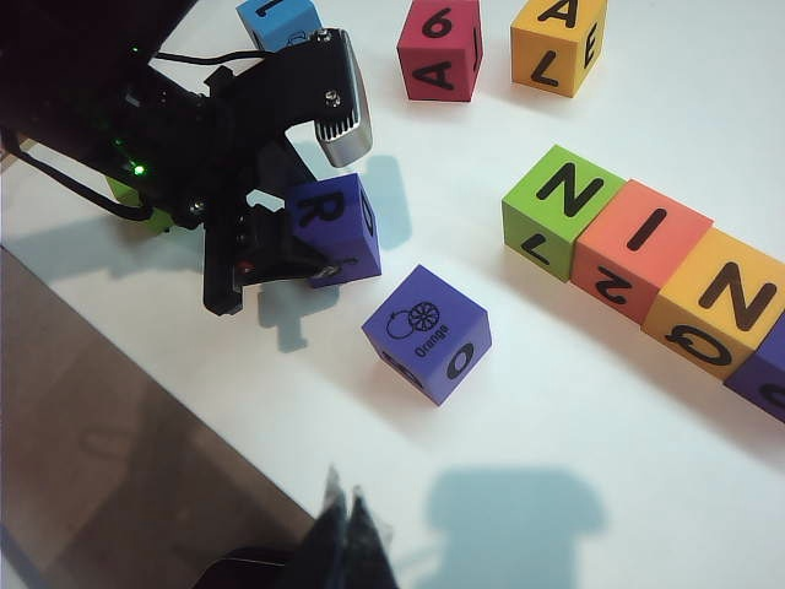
* **the purple letter block located at 346,234 distance (gripper tips):** 26.0 cm
